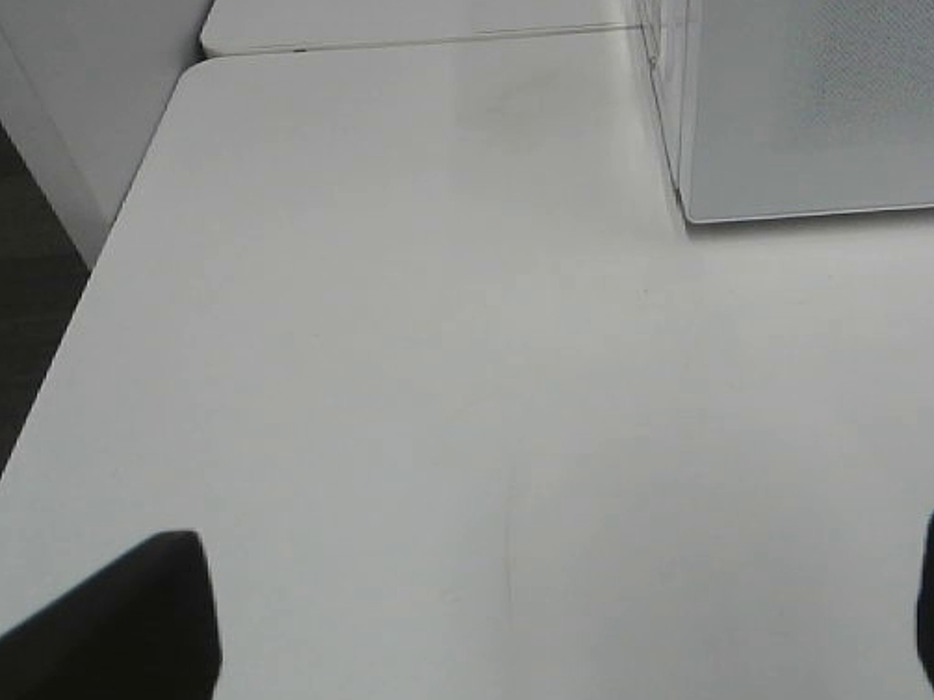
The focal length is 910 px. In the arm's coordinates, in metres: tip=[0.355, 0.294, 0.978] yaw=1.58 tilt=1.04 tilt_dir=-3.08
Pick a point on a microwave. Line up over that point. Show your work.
Microwave: pixel (840, 71)
Going straight down, the gripper lands: below the image
Offset right in the image ≈ 0.127 m
Offset up in the image ≈ 0.327 m
Image right, in the arm's axes = (cos(yaw), sin(yaw)) = (cos(1.58), sin(1.58)) = (-0.009, 1.000)
Image up, in the arm's axes = (-sin(yaw), cos(yaw)) = (-1.000, -0.009)
Move = offset right * image right + offset up * image up = 0.127 * (-0.009, 1.000) + 0.327 * (-1.000, -0.009) = (-0.328, 0.124) m
Goal = tip + move = (0.355, 0.294) + (-0.328, 0.124) = (0.027, 0.418) m
Distance to move = sqrt((-0.328)^2 + 0.124^2) = 0.351 m
Lined up before moving (within 0.02 m)? 0.351 >= 0.02, so no
